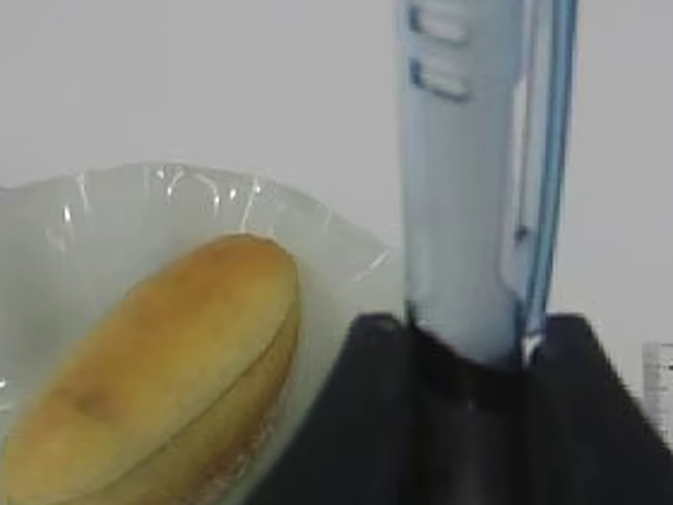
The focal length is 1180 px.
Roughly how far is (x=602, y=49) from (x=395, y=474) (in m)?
0.524

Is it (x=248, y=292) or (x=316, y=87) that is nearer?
(x=248, y=292)

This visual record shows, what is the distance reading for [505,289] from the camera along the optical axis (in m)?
0.105

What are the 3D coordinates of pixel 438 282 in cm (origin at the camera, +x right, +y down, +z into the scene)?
(0.9, 0.3, 10.5)

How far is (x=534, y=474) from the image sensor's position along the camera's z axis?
0.099m

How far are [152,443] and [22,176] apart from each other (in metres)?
0.222

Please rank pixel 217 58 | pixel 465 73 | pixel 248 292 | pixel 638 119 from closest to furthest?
1. pixel 465 73
2. pixel 248 292
3. pixel 638 119
4. pixel 217 58

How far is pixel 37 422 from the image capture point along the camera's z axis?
36.6 cm

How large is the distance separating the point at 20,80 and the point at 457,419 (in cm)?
53.2

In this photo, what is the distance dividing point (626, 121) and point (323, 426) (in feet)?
1.548

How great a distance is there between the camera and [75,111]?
582 mm

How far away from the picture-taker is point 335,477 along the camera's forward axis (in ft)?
0.292

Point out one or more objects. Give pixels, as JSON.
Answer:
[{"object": "clear blue pen", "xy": [474, 174]}]

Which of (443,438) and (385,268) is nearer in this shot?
(443,438)

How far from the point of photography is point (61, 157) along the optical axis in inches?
21.94

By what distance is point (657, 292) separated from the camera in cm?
46.2

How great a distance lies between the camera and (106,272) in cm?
45.3

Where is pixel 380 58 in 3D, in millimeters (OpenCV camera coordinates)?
(22, -98, 593)
